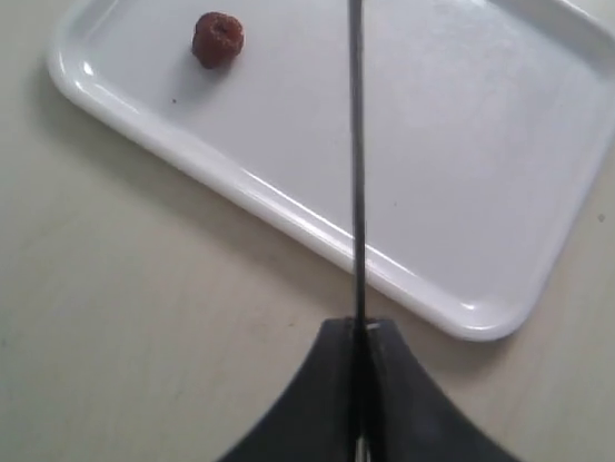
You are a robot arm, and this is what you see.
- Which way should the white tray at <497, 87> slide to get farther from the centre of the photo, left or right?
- Right.
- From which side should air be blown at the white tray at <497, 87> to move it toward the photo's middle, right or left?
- Right.
